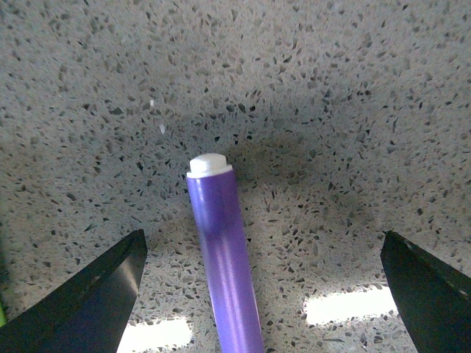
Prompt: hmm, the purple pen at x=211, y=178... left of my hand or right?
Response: left

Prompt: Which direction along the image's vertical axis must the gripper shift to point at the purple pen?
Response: up

